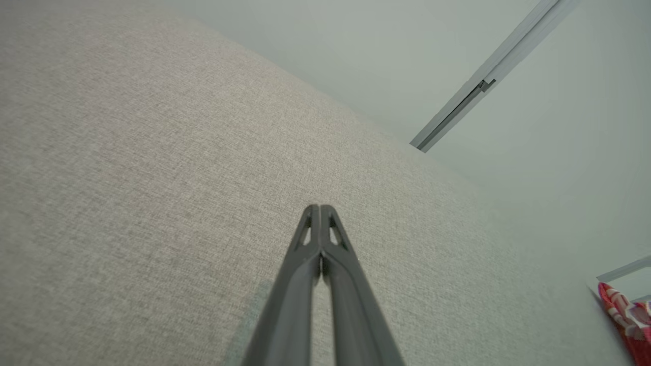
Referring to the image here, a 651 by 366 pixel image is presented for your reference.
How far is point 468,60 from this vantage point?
57.2 cm

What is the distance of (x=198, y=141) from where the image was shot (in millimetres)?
187

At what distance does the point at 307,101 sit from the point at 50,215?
26.8cm

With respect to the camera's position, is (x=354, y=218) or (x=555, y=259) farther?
(x=555, y=259)

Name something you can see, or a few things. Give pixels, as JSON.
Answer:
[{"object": "garment", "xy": [628, 318]}]

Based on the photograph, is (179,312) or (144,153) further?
(144,153)

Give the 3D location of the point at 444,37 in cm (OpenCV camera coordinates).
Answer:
(26.9, -35.7, 54.6)

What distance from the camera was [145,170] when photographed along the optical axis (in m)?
0.153

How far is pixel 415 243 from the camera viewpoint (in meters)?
0.232

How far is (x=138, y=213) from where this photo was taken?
13.6 centimetres

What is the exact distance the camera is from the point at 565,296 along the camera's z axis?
328 millimetres

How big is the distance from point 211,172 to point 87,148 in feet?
0.235

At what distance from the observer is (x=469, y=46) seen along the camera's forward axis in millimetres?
551

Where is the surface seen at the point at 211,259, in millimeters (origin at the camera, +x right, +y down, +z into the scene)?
(-64, 36, 140)

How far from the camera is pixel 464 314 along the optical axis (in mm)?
204

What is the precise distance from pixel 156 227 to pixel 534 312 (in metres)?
0.357

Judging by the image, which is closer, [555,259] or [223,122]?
[223,122]

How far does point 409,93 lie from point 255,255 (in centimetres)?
62.6
